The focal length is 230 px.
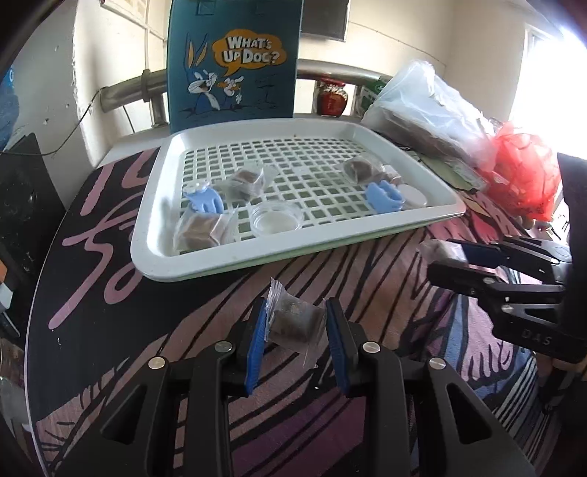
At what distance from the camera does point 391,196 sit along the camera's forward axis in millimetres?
197

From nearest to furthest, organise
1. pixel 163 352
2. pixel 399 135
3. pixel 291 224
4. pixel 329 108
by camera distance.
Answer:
pixel 163 352, pixel 291 224, pixel 399 135, pixel 329 108

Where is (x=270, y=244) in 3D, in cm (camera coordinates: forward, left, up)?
(12.6, 1.4, 0.1)

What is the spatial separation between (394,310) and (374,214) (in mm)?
93

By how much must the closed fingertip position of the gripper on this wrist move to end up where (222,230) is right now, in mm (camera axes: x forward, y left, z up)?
(15, 48, 45)

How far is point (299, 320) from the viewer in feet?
0.392

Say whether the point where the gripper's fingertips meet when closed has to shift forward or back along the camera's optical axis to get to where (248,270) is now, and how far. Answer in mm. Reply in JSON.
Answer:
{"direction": "forward", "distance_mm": 28}

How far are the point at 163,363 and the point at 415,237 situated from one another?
0.733 feet

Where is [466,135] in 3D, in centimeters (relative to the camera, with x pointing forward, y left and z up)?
(32.6, -35.8, 23.1)

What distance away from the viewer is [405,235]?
0.201 m

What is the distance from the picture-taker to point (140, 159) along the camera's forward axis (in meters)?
0.261

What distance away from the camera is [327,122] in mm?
324

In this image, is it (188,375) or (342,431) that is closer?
(188,375)

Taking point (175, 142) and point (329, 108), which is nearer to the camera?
point (175, 142)

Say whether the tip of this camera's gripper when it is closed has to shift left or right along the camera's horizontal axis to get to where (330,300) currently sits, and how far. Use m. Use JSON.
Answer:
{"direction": "right", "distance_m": 0.019}

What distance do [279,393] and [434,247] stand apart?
0.145m

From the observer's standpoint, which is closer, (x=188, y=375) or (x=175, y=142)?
(x=188, y=375)

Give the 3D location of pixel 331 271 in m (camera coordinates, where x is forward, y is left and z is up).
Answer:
(0.165, -0.027, -0.019)

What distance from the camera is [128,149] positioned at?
1.005 feet

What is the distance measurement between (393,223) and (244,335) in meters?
0.124

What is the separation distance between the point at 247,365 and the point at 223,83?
453mm

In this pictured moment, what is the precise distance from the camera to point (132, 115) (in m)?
0.444

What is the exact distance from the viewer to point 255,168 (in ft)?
0.650

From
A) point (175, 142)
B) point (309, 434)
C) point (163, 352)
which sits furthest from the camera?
point (175, 142)

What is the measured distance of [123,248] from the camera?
0.512 feet

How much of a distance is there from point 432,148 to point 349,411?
0.461 m

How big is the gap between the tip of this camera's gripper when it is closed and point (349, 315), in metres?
0.039
